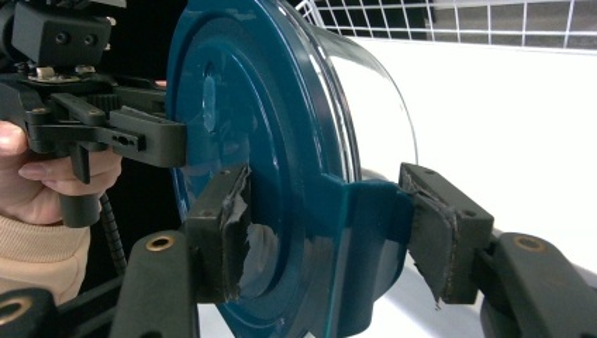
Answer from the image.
1. What's the camera depth reading for the lid at 240,106? A rough figure will do.
It's roughly 4 in from the lens.
2. How far into the scene is the point at 285,171, counting from the camera? A rough figure will do.
The depth is 3 in.
3. Give me the range from the camera to the point at 241,73. A rough figure will do.
Approximately 4 in.
4. Of the point at 290,41 and the point at 173,141, which has the smaller depth?
That would be the point at 290,41.
